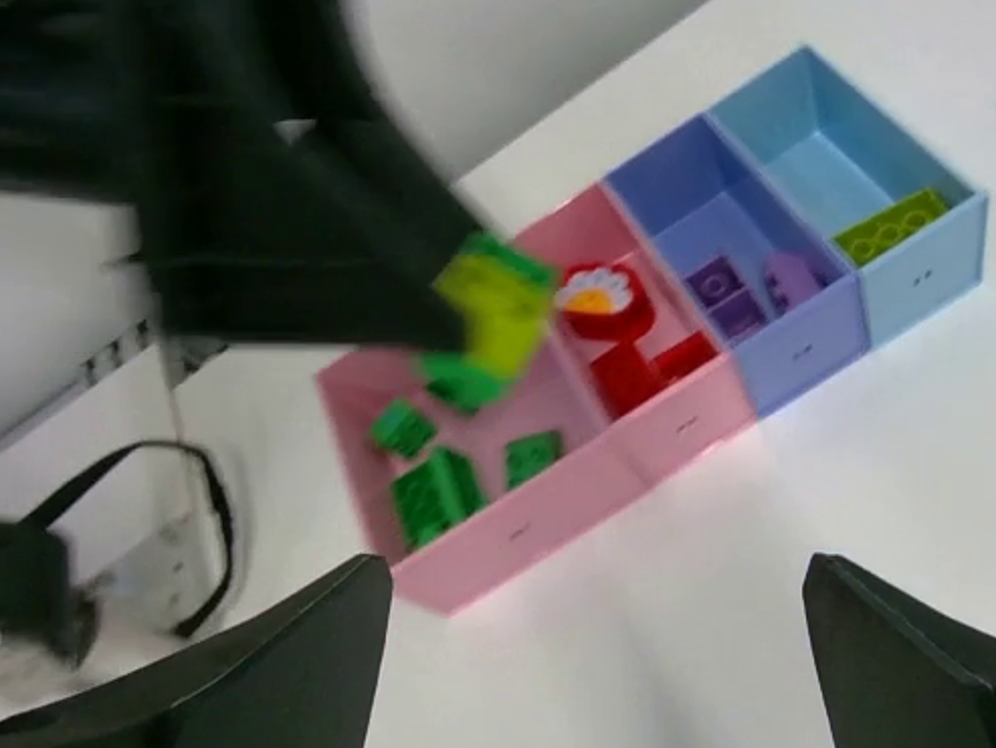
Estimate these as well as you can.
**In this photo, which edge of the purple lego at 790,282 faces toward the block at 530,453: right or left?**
Left.

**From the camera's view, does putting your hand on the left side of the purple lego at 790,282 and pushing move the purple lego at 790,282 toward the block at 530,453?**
No.

